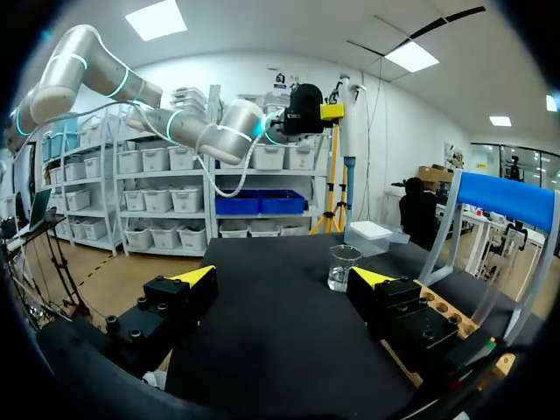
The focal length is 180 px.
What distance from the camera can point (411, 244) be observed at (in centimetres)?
52.8

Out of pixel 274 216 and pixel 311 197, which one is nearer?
pixel 274 216

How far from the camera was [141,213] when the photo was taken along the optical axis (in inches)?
60.67

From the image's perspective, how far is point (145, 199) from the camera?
1520 millimetres

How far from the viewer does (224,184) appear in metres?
2.164

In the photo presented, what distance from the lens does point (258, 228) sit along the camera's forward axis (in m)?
1.987

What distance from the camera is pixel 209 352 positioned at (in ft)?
0.579

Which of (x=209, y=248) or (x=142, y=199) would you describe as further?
(x=142, y=199)

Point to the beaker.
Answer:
(341, 267)

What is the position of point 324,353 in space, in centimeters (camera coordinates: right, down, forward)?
(5.6, 20.5, 18.9)

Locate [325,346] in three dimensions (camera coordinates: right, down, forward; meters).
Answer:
(0.060, 0.202, 0.201)

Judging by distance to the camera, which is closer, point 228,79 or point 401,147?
point 228,79

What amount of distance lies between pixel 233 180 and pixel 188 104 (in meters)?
1.056

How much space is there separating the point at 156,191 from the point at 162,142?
0.748 metres

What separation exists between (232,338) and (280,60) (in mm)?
2742

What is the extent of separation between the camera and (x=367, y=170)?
7.899ft

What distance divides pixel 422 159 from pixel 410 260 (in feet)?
10.825

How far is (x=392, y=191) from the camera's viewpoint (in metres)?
2.149
